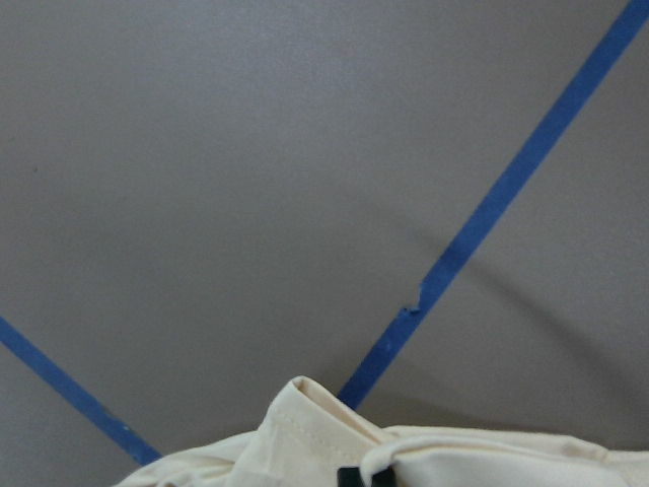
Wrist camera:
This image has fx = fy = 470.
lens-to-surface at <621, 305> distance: 0.185m.
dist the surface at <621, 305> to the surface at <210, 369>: 0.174m.
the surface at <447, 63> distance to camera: 0.200m.
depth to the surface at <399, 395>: 0.198m.
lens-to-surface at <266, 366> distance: 0.207m.
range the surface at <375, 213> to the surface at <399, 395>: 0.078m.
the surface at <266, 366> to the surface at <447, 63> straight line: 0.153m.
